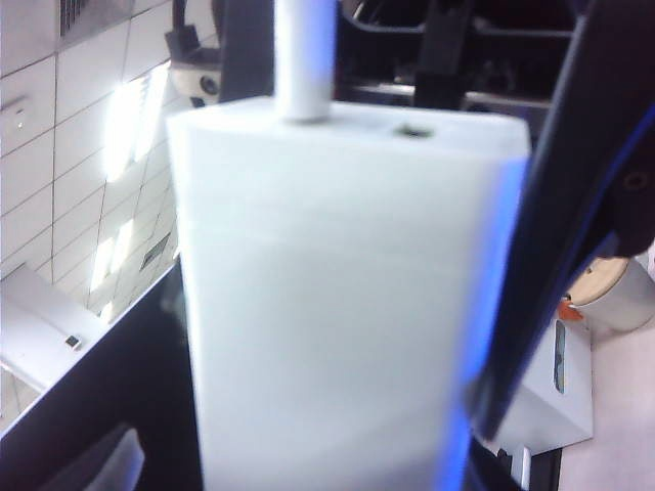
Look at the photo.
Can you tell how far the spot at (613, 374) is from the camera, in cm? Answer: 57.8 cm
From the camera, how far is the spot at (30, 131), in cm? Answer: 249.1 cm
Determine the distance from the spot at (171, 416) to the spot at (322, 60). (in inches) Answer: 14.8 in
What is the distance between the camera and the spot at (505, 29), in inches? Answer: 4.8 in
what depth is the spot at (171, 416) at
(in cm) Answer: 37.6 cm
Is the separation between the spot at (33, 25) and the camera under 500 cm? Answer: Yes
